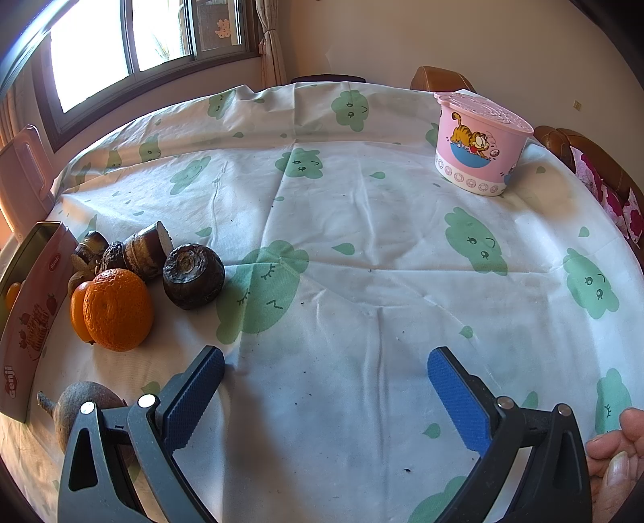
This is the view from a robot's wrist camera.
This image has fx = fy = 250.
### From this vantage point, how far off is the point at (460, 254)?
15.0 cm

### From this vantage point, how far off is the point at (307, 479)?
7.7 cm

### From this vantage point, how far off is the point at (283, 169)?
21.2 cm

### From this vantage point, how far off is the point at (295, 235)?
15.6 cm

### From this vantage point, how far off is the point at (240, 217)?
17.0 cm

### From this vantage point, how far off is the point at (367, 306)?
12.7 cm

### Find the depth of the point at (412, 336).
11.7 cm

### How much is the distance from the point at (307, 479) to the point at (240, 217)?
16.7 cm

